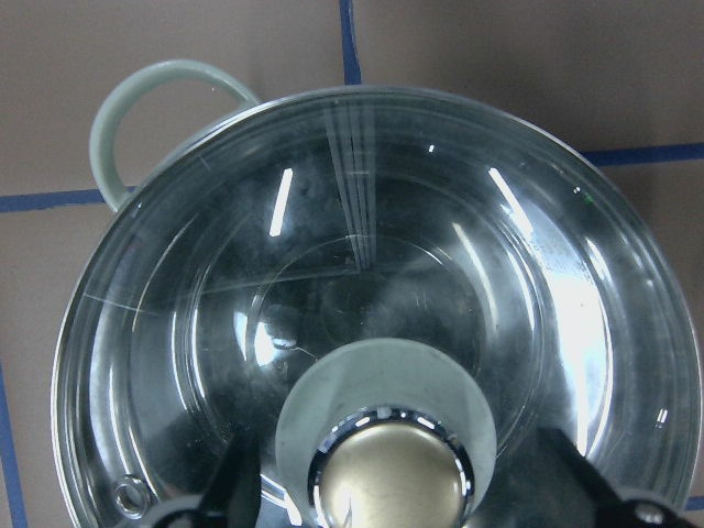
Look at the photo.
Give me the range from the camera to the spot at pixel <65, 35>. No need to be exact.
0.30 m

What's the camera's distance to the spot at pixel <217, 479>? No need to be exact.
0.13 m

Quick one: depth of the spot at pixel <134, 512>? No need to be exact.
0.20 m

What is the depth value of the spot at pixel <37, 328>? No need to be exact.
0.32 m

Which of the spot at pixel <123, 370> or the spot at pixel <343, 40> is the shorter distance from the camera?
the spot at pixel <123, 370>

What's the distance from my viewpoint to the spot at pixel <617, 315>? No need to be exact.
0.20 m

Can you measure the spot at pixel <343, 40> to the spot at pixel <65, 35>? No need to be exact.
0.17 m

